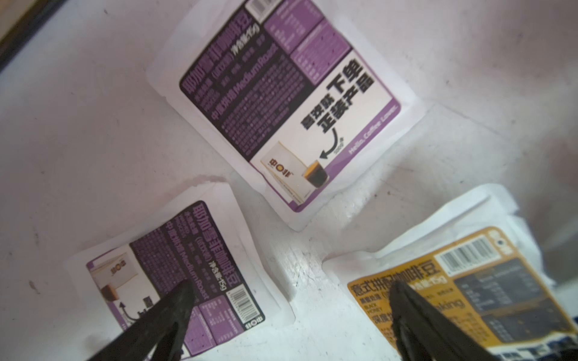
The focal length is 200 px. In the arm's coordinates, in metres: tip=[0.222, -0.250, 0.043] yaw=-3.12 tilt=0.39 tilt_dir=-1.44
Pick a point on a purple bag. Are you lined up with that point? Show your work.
Purple bag: pixel (175, 275)
Spot straight below the gripper: (292, 256)
Offset right in the image ≈ -0.072 m
Offset up in the image ≈ -0.007 m
Image right, in the arm's axes = (cos(yaw), sin(yaw)) = (cos(-3.12), sin(-3.12)) = (-1.000, -0.022)
Image up, in the arm's axes = (-sin(yaw), cos(yaw)) = (0.022, -1.000)
Move = offset right · image right + offset up · image up = -0.072 · (-1.000, -0.022) + (-0.007) · (0.022, -1.000) = (0.072, 0.009) m
Goal = tip + move = (0.222, -0.250) + (0.072, 0.009) = (0.294, -0.241) m
Distance to move = √(0.072² + 0.009²) = 0.073 m
Lined up (within 0.02 m)? 0.073 ≥ 0.02, so no
